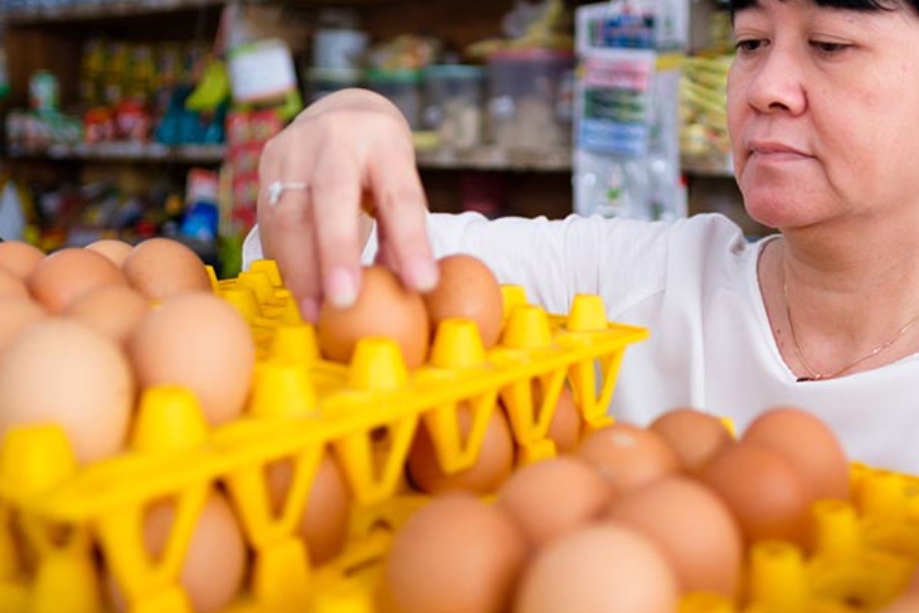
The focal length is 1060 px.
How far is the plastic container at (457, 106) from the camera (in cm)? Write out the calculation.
Endpoints: (453, 63), (453, 149)
Real size ≈ 25.6 cm
Size in pixels = 149 - 63 = 86 px
Depth = focal length × real size / size in pixels = 1060 × 25.6 / 86 = 315.5 cm
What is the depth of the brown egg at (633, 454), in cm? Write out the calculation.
Endpoints: (590, 467), (663, 440)
Real size ≈ 4.2 cm
Size in pixels = √((663 - 590)² + (467 - 440)²) = 78 px
Depth = focal length × real size / size in pixels = 1060 × 4.2 / 78 = 57.1 cm
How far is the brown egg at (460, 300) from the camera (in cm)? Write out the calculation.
Endpoints: (484, 263), (484, 346)
Real size ≈ 5.6 cm
Size in pixels = 346 - 263 = 83 px
Depth = focal length × real size / size in pixels = 1060 × 5.6 / 83 = 71.5 cm
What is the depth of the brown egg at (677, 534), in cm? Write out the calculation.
Endpoints: (630, 491), (736, 594)
Real size ≈ 6.9 cm
Size in pixels = √((736 - 630)² + (594 - 491)²) = 148 px
Depth = focal length × real size / size in pixels = 1060 × 6.9 / 148 = 49.4 cm
